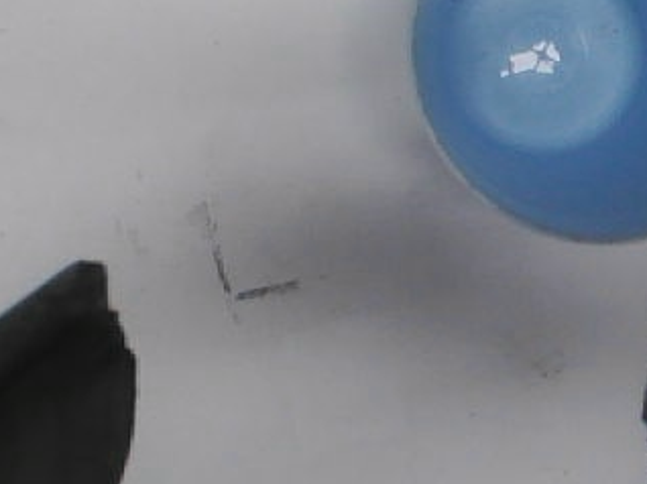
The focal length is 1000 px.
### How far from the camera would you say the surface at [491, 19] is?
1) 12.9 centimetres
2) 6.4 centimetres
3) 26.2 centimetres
3

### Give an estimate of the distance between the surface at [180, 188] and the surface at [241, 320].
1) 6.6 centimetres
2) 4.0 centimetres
2

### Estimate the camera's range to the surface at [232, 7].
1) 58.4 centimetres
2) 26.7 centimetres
2

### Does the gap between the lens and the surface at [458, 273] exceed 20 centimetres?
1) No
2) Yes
2

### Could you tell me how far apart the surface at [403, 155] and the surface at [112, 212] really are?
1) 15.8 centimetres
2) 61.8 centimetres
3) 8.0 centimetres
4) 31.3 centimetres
3

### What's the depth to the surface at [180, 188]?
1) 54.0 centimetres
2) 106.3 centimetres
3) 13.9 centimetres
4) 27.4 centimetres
4

